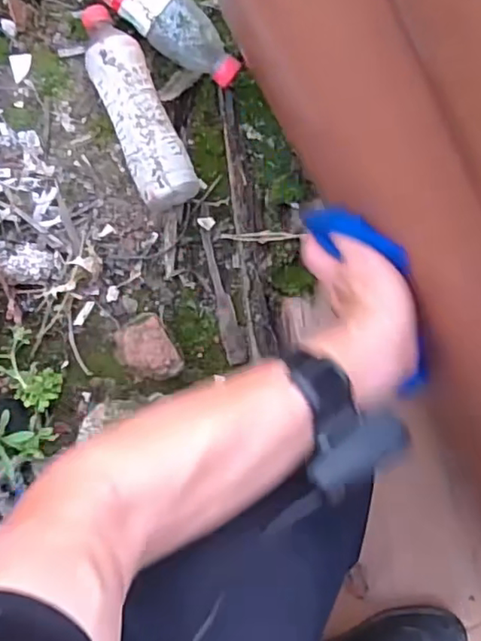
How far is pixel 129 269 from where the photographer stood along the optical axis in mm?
670

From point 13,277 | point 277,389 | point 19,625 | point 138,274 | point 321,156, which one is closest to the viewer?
point 19,625

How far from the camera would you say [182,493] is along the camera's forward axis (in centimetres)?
32.9

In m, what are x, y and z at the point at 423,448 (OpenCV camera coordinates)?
(0.230, 0.161, 0.747)

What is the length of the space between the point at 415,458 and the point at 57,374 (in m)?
0.455

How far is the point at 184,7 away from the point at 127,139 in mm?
157

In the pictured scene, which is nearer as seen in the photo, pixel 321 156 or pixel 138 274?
pixel 321 156

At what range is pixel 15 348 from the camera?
0.632m

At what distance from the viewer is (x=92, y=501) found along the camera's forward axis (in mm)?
295

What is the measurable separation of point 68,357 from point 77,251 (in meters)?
0.124

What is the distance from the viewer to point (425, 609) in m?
0.783

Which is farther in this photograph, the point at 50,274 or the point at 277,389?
the point at 50,274

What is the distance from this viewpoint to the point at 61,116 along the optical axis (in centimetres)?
65.6

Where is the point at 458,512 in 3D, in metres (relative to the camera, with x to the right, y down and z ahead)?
(0.285, 0.251, 0.778)

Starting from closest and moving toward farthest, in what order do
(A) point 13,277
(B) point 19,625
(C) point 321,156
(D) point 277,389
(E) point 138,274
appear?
(B) point 19,625
(D) point 277,389
(C) point 321,156
(A) point 13,277
(E) point 138,274

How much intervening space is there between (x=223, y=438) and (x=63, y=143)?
461mm

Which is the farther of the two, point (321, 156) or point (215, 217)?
point (215, 217)

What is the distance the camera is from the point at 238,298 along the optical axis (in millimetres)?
705

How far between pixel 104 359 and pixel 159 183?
0.214 m

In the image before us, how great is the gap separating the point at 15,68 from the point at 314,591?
1.979 ft

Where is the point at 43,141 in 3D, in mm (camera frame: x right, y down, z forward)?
(-224, -204, 649)

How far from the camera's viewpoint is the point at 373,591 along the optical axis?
76.8 centimetres

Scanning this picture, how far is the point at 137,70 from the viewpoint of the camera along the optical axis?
62.8 cm
